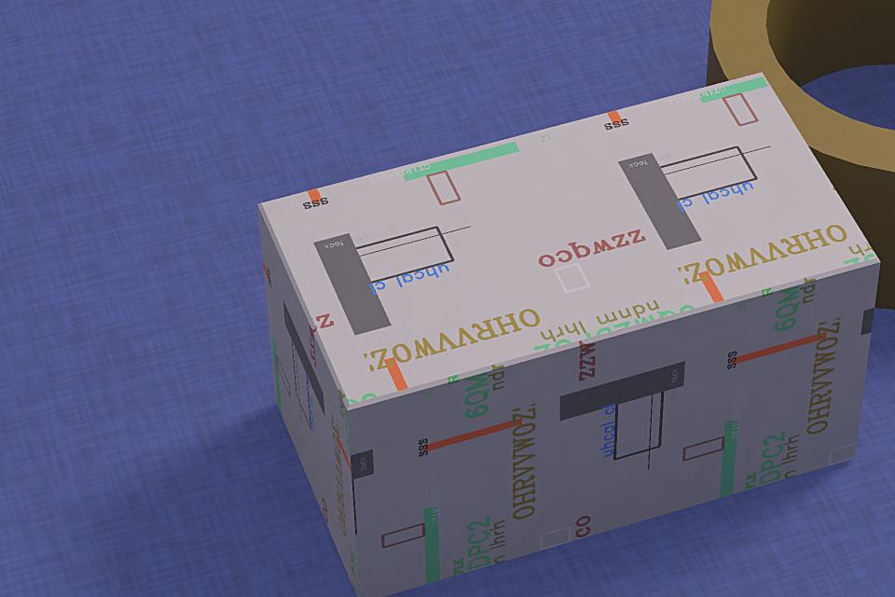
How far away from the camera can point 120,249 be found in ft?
2.499

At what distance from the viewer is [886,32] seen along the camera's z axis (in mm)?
794

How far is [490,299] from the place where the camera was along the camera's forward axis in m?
0.653

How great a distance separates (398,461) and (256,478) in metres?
0.069

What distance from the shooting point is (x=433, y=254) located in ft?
2.173

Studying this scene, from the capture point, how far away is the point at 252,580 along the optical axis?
68.9 cm

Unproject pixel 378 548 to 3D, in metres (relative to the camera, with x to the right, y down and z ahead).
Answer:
(-0.015, 0.056, 0.671)

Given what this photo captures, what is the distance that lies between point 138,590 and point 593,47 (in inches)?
8.42

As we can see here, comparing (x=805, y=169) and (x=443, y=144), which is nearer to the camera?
(x=805, y=169)

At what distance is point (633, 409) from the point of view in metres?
0.667

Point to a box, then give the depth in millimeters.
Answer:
[566, 332], 646 millimeters

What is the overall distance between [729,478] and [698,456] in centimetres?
1.4

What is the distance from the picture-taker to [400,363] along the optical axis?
64.1cm

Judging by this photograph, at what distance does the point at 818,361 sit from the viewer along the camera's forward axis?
2.223 ft

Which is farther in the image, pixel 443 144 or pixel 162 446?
pixel 443 144

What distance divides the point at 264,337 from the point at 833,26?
0.176 metres

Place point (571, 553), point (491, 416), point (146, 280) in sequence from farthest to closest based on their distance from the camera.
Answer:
1. point (146, 280)
2. point (571, 553)
3. point (491, 416)

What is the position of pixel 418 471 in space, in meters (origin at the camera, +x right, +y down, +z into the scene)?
(-0.006, 0.038, 0.656)
